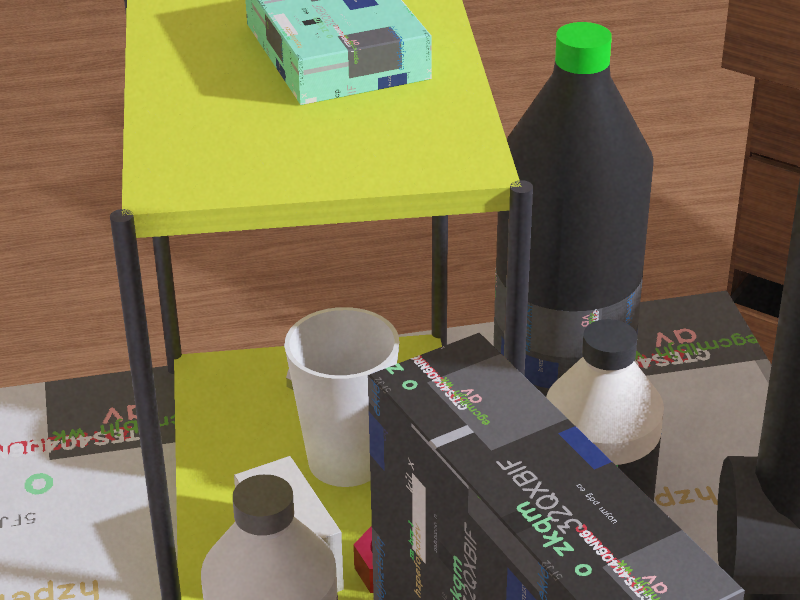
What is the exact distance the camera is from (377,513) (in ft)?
2.526

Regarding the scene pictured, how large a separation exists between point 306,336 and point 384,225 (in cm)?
171.8

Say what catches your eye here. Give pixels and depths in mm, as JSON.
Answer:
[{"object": "box", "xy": [341, 45], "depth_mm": 852}]

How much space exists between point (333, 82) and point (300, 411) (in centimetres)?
26.3

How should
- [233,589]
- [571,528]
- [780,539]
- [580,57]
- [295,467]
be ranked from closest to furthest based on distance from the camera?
[571,528] → [780,539] → [233,589] → [580,57] → [295,467]

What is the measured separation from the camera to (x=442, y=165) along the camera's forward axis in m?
0.811

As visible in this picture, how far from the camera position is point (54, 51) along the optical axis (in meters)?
3.246

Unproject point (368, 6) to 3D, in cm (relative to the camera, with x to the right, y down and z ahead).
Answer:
(-1.6, -15.3, 88.5)

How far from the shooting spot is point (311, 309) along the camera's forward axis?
258.8 cm

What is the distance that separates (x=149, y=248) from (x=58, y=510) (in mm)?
1670

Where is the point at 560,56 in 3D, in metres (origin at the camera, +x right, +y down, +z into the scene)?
(0.087, -0.133, 0.922)

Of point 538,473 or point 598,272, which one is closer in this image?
point 538,473

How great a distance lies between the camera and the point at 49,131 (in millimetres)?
3011

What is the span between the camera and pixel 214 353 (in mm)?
1180

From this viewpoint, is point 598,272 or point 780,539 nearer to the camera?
point 780,539

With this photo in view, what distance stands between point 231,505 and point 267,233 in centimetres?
171.2

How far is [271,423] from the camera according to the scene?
3.677ft

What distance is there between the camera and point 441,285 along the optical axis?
3.818ft
